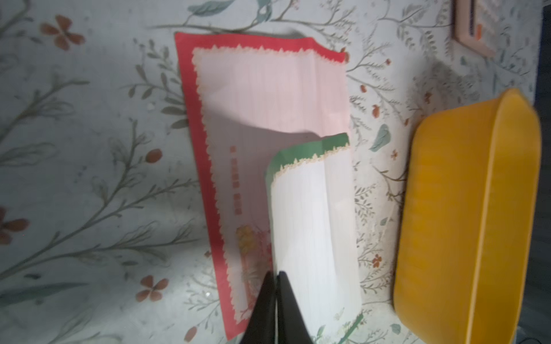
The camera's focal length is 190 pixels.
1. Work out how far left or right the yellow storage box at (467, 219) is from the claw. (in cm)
That's 15.3 centimetres to the right.
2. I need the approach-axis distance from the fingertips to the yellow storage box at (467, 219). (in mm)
58 millimetres from the fingertips.
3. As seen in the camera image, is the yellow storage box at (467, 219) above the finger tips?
Yes.
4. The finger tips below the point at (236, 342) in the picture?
No.
